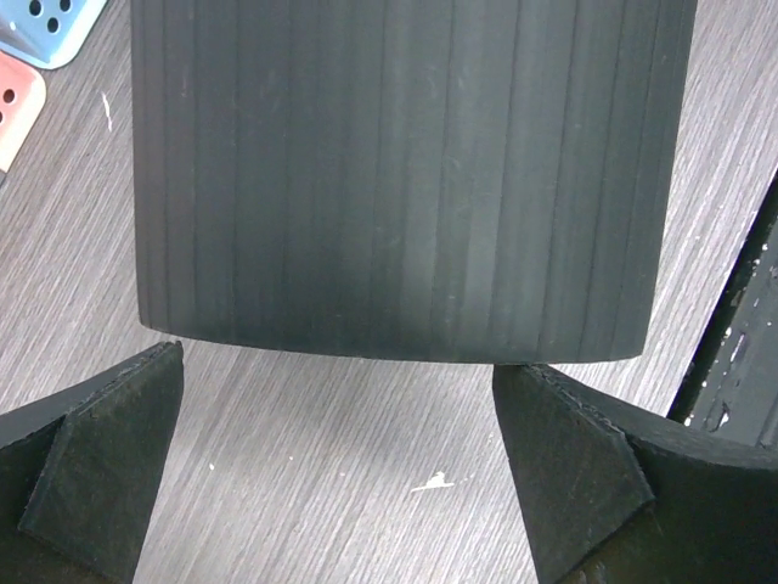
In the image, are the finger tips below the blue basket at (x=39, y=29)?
Yes.

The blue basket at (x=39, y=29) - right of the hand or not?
no

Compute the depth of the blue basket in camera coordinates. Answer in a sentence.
Seen from the camera, the blue basket lies at a depth of 29.9 cm.

